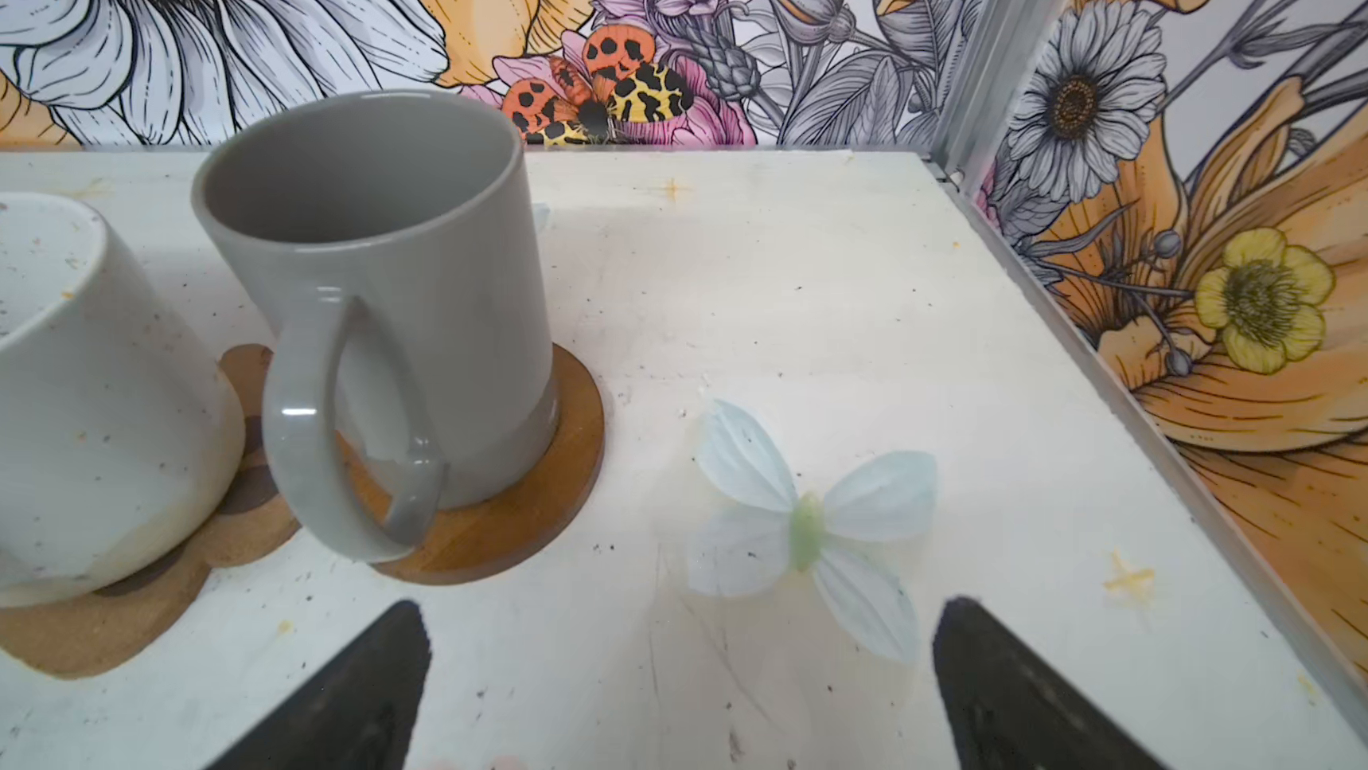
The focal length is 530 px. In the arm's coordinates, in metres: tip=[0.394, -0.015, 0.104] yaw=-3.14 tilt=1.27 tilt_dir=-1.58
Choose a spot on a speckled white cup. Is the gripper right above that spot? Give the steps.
Speckled white cup: at (89, 424)
Spot straight below the gripper: (664, 750)
Offset right in the image ≈ -0.161 m
Offset up in the image ≈ 0.057 m
Image right, in the arm's axes = (cos(yaw), sin(yaw)) = (cos(-3.14), sin(-3.14)) = (-1.000, -0.002)
Image up, in the arm's axes = (-sin(yaw), cos(yaw)) = (0.002, -1.000)
Move = offset right * image right + offset up * image up = -0.161 * (-1.000, -0.002) + 0.057 * (0.002, -1.000) = (0.161, -0.057) m
Goal = tip + move = (0.394, -0.015) + (0.161, -0.057) = (0.555, -0.072) m
Length of the move = sqrt(0.161^2 + (-0.057)^2) = 0.171 m
Lined up (within 0.02 m)? 0.171 >= 0.02, so no
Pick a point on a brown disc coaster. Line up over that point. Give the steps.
Brown disc coaster: at (482, 537)
Spot straight below the gripper: (664, 750)
Offset right in the image ≈ -0.068 m
Offset up in the image ≈ 0.058 m
Image right, in the arm's axes = (cos(yaw), sin(yaw)) = (cos(-3.14), sin(-3.14)) = (-1.000, -0.002)
Image up, in the arm's axes = (-sin(yaw), cos(yaw)) = (0.002, -1.000)
Move = offset right * image right + offset up * image up = -0.068 * (-1.000, -0.002) + 0.058 * (0.002, -1.000) = (0.068, -0.058) m
Goal = tip + move = (0.394, -0.015) + (0.068, -0.058) = (0.462, -0.073) m
Length of the move = sqrt(0.068^2 + (-0.058)^2) = 0.089 m
Lined up before moving (within 0.02 m)? 0.089 >= 0.02, so no
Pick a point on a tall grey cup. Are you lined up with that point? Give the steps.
Tall grey cup: at (360, 205)
Spot straight below the gripper: (664, 750)
Offset right in the image ≈ -0.106 m
Offset up in the image ≈ 0.123 m
Image right, in the arm's axes = (cos(yaw), sin(yaw)) = (cos(-3.14), sin(-3.14)) = (-1.000, -0.002)
Image up, in the arm's axes = (-sin(yaw), cos(yaw)) = (0.002, -1.000)
Move = offset right * image right + offset up * image up = -0.106 * (-1.000, -0.002) + 0.123 * (0.002, -1.000) = (0.106, -0.123) m
Goal = tip + move = (0.394, -0.015) + (0.106, -0.123) = (0.500, -0.138) m
Length of the move = sqrt(0.106^2 + (-0.123)^2) = 0.162 m
Lined up (within 0.02 m)? 0.162 >= 0.02, so no
